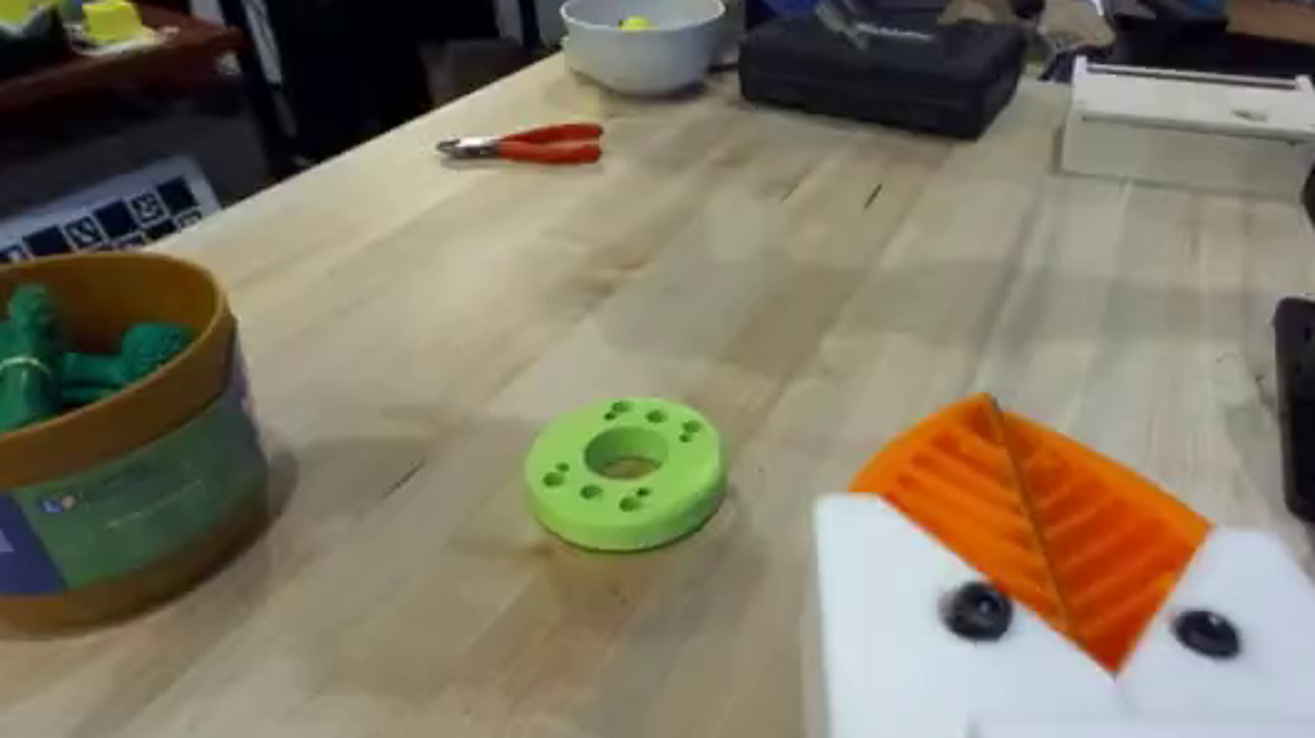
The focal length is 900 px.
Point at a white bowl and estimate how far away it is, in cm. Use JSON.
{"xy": [645, 36], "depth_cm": 78.3}
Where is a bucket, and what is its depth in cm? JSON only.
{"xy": [108, 433], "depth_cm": 30.9}
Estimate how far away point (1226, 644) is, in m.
0.110
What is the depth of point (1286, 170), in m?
0.687
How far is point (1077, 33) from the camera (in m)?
1.342
